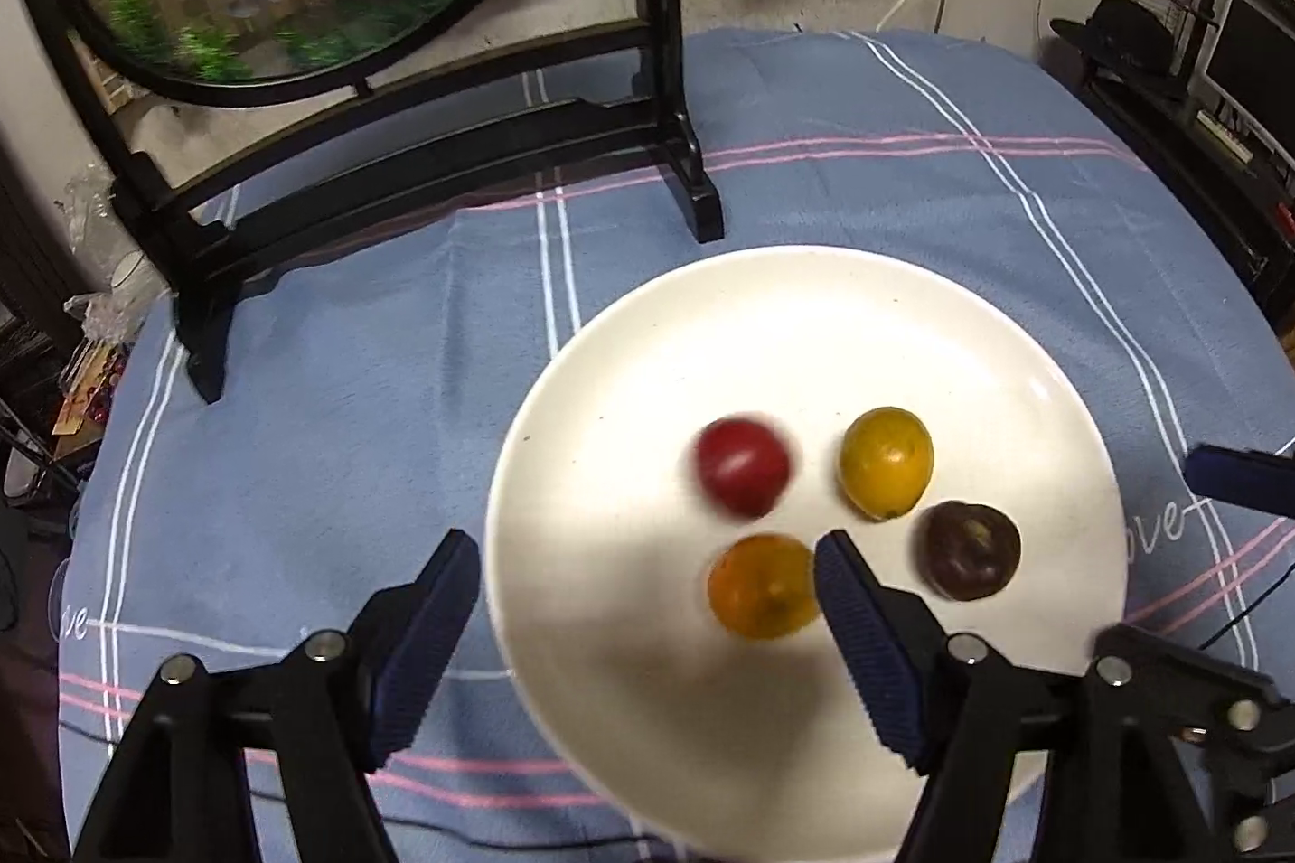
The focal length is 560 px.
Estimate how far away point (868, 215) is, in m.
0.300
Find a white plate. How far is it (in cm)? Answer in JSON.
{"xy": [824, 324], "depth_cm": 24.9}
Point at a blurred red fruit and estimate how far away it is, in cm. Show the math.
Pixel: (741, 463)
Edge pixels: (700, 432), (779, 497)
Apparent span = √((779 − 700)² + (497 − 432)²) = 102 px
Physical span ≈ 3.7 cm
Distance from the camera = focal length × physical span ÷ apparent span = 560 × 3.7 ÷ 102 = 20.3 cm
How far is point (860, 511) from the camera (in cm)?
20.8
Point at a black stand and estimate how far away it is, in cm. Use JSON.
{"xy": [426, 149], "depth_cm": 29.5}
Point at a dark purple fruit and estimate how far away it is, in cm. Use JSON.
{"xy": [971, 550], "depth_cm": 17.4}
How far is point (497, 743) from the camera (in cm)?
17.3
